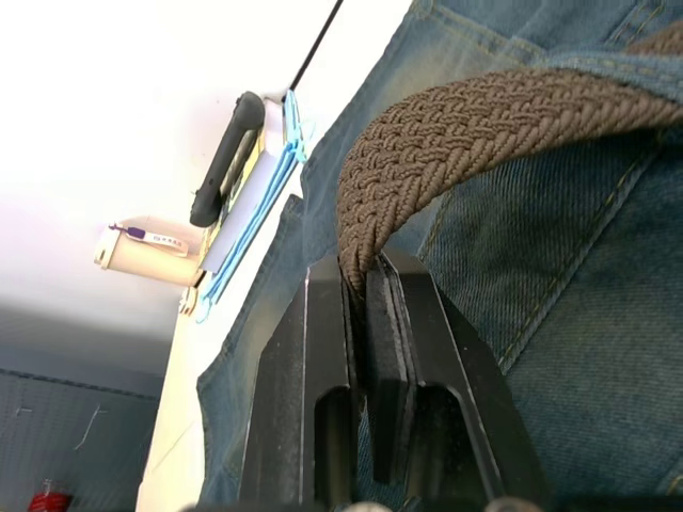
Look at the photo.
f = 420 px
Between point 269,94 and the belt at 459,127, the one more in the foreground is the belt at 459,127.
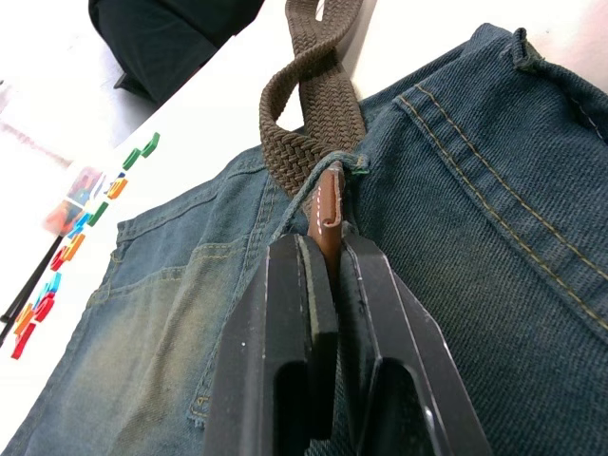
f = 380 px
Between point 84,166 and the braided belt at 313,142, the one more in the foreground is the braided belt at 313,142.
